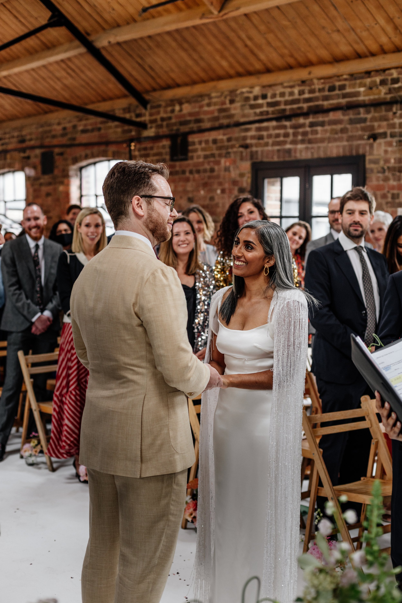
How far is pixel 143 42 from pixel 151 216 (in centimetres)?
700

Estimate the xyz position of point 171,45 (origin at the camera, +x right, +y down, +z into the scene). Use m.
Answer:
(-0.41, -3.53, 7.84)

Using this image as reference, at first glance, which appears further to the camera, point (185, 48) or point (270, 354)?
point (185, 48)

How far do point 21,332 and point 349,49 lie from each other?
5.09 metres

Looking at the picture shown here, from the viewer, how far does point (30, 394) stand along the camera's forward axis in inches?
172

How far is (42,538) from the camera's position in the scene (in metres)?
3.25

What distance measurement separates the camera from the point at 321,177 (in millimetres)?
7492

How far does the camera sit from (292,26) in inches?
269

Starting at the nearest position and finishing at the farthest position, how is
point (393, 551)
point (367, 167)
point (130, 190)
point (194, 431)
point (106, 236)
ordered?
point (130, 190)
point (393, 551)
point (194, 431)
point (106, 236)
point (367, 167)

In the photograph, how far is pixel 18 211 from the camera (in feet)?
37.5

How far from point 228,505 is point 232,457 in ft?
0.64

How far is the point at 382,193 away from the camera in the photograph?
6992mm

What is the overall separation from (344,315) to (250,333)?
4.31 feet

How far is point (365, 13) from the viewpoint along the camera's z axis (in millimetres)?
6301

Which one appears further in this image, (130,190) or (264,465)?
(264,465)

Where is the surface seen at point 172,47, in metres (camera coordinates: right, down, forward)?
(-0.40, -3.51, 7.88)

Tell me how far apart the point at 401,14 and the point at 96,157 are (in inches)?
213

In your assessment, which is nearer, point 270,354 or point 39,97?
point 270,354

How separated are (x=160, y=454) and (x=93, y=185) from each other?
29.5 feet

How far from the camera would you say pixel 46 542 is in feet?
10.5

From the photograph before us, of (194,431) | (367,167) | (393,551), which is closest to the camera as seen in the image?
(393,551)

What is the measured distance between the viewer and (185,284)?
3979mm

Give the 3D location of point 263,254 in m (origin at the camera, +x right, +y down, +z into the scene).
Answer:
(0.25, -0.19, 2.30)
